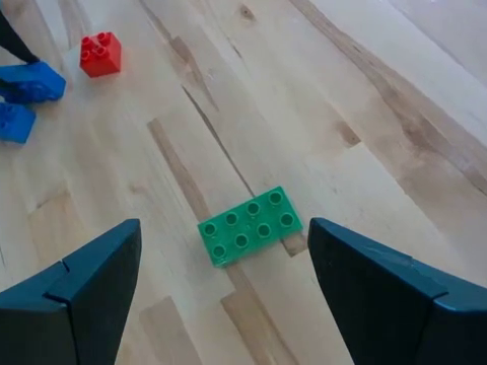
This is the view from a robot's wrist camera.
- In image pixel coordinates, with x growing rightward, does the red block at pixel (100, 46) have a larger x value than the green block at pixel (240, 231)?
- no
- Suppose someone at the camera is told the red block at pixel (100, 46) is rightward of the green block at pixel (240, 231). Were they told the truth?
- no
- Turn the image upside down: which of the red block at pixel (100, 46) or the green block at pixel (240, 231) would now appear lower?
- the red block
